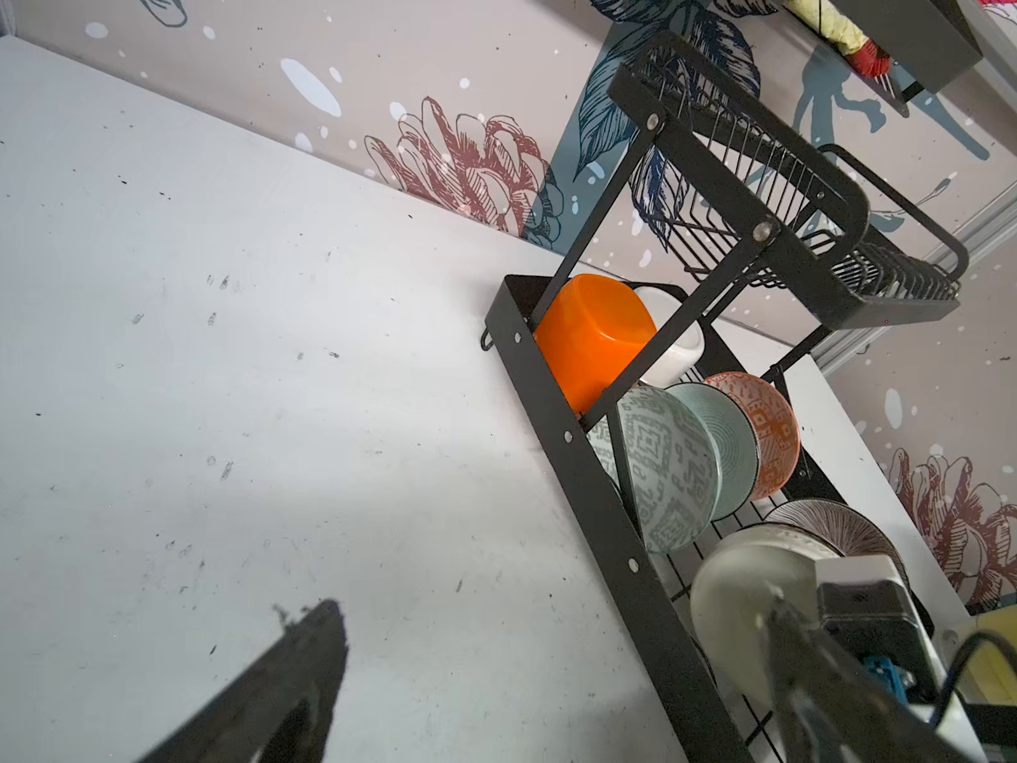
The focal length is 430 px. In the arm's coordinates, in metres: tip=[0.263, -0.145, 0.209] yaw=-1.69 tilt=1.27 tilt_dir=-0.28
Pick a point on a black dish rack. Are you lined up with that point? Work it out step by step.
Black dish rack: pixel (778, 231)
Where the gripper would land if lowered straight down: (368, 737)
Error right in the image ≈ 0.091 m
Error up in the image ≈ 0.147 m
Image right, in the arm's axes = (cos(yaw), sin(yaw)) = (cos(-1.69), sin(-1.69)) = (-0.119, -0.993)
Image up, in the arm's axes = (-sin(yaw), cos(yaw)) = (0.993, -0.119)
Move = error right × image right + error up × image up = 0.091 × (-0.119, -0.993) + 0.147 × (0.993, -0.119) = (0.135, -0.108) m
New position = tip + move = (0.263, -0.145) + (0.135, -0.108) = (0.398, -0.253) m
Distance to move = √(0.135² + (-0.108)²) = 0.173 m
Lined up (within 0.02 m)? 0.173 ≥ 0.02, so no
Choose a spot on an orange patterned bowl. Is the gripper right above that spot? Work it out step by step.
Orange patterned bowl: pixel (770, 411)
Where the gripper would land if lowered straight down: (368, 737)
Error right in the image ≈ 0.265 m
Error up in the image ≈ 0.211 m
Image right, in the arm's axes = (cos(yaw), sin(yaw)) = (cos(-1.69), sin(-1.69)) = (-0.119, -0.993)
Image up, in the arm's axes = (-sin(yaw), cos(yaw)) = (0.993, -0.119)
Move = error right × image right + error up × image up = 0.265 × (-0.119, -0.993) + 0.211 × (0.993, -0.119) = (0.178, -0.288) m
New position = tip + move = (0.263, -0.145) + (0.178, -0.288) = (0.441, -0.433) m
Distance to move = √(0.178² + (-0.288)²) = 0.339 m
Lined up (within 0.02 m)? 0.339 ≥ 0.02, so no
